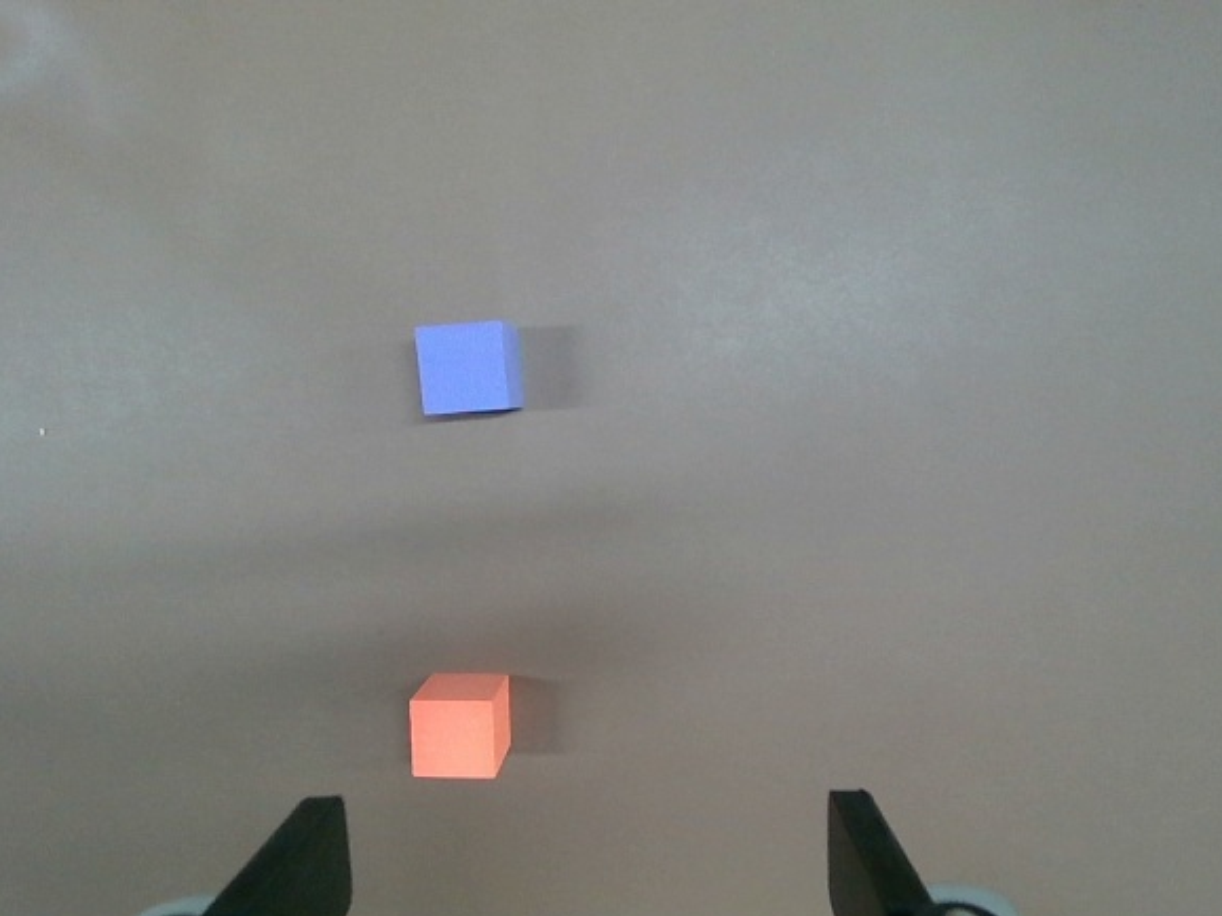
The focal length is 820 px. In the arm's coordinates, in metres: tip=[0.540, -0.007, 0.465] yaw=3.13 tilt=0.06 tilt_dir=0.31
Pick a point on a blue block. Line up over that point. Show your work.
Blue block: at (465, 359)
Spot straight below the gripper: (656, 506)
Error right in the picture ≈ -0.125 m
Error up in the picture ≈ 0.110 m
Picture right, in the arm's axes = (cos(yaw), sin(yaw)) = (cos(3.13), sin(3.13)) = (-1.000, 0.012)
Picture up, in the arm's axes = (-sin(yaw), cos(yaw)) = (-0.012, -1.000)
Move = error right × picture right + error up × picture up = -0.125 × (-1.000, 0.012) + 0.110 × (-0.012, -1.000) = (0.124, -0.112) m
Target = tip + move = (0.540, -0.007) + (0.124, -0.112) = (0.664, -0.119) m
Distance to move = √(0.124² + (-0.112)²) = 0.167 m
Lined up already (within 0.02 m)? 0.167 ≥ 0.02, so no
